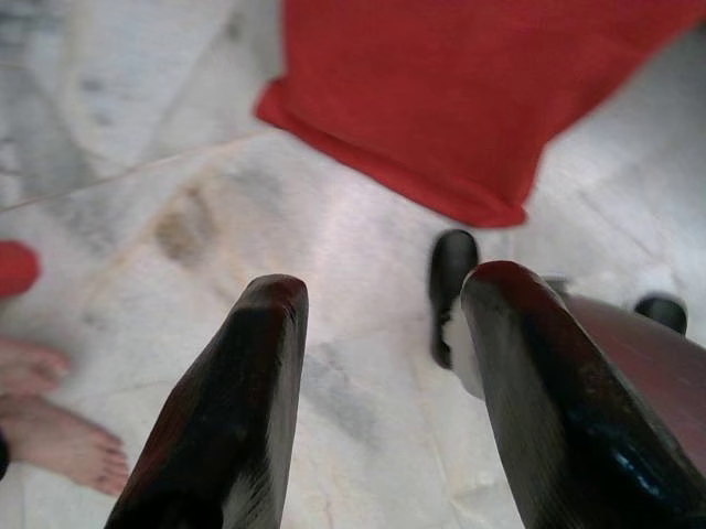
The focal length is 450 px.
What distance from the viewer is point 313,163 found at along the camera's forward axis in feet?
2.05

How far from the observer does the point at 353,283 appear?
24.93 inches

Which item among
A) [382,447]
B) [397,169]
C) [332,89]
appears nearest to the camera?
[332,89]

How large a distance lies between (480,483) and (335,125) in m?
0.54

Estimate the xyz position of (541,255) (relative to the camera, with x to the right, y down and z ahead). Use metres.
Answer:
(0.252, -0.012, 0.608)

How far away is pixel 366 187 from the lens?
62.1 cm

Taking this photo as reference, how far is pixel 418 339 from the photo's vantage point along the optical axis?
632mm

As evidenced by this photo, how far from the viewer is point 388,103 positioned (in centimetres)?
46.2

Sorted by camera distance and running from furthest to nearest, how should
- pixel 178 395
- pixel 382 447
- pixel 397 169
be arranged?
pixel 382 447 > pixel 397 169 > pixel 178 395

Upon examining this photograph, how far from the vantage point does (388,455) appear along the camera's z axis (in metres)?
0.65

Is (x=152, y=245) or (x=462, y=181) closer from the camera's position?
(x=462, y=181)

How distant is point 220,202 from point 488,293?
0.60 meters

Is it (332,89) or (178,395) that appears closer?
(178,395)

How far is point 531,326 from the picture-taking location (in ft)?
0.24

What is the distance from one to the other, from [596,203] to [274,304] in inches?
24.47

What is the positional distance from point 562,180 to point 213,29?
525mm

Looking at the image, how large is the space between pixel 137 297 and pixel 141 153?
212 mm

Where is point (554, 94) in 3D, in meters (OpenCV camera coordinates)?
(0.164, -0.140, 0.367)

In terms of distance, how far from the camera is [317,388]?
65.1 centimetres

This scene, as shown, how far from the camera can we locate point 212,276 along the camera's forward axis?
654mm

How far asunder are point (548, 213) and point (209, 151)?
482 millimetres

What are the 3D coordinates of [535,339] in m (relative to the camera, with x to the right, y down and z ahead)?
(0.028, 0.012, 0.070)

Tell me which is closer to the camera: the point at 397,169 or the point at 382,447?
the point at 397,169
